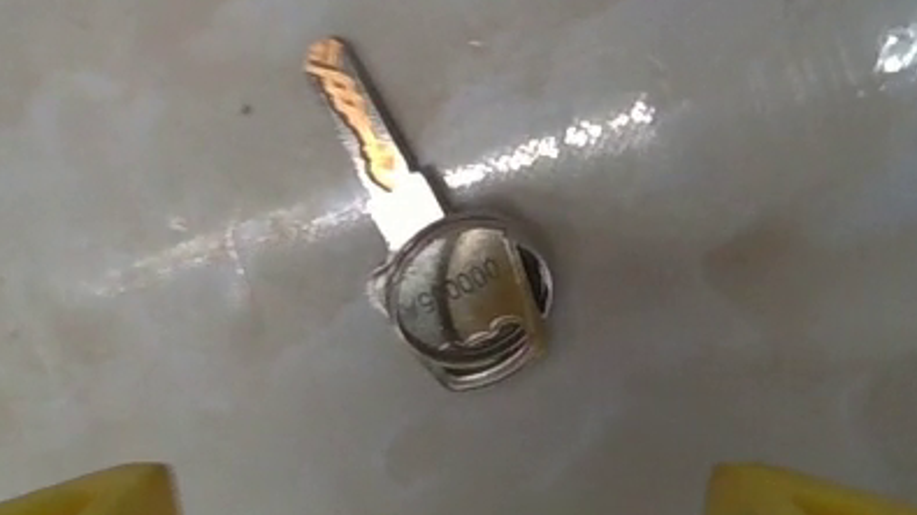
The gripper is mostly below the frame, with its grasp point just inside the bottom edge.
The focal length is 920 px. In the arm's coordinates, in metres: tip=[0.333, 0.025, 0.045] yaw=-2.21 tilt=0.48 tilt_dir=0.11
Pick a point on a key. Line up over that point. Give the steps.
Key: pixel (437, 272)
Going straight down, the gripper lands at: (526, 393)
Gap right in the image ≈ -0.013 m
Gap up in the image ≈ 0.017 m
Image right, in the arm's axes = (cos(yaw), sin(yaw)) = (cos(-2.21), sin(-2.21)) = (-0.597, -0.803)
Image up, in the arm's axes = (-sin(yaw), cos(yaw)) = (0.803, -0.597)
Move = gap right × image right + gap up × image up = -0.013 × (-0.597, -0.803) + 0.017 × (0.803, -0.597) = (0.021, 0.000) m
Target = tip + move = (0.333, 0.025) + (0.021, 0.000) = (0.354, 0.025) m
Length of the move = √(0.021² + 0.000²) = 0.021 m
Lined up before moving (within 0.02 m)? 0.021 ≥ 0.02, so no
